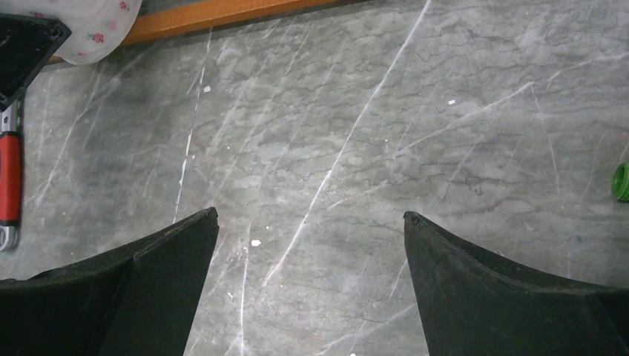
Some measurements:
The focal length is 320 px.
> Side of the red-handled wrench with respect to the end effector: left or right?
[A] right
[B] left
B
